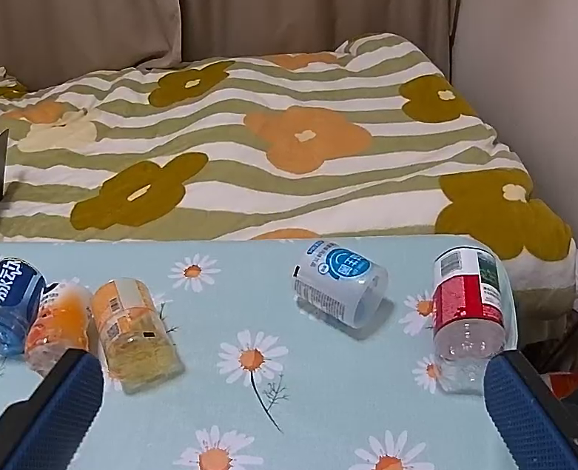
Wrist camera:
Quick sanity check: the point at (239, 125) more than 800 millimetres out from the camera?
Yes
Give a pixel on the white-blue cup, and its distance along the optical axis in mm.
(341, 283), 393 millimetres
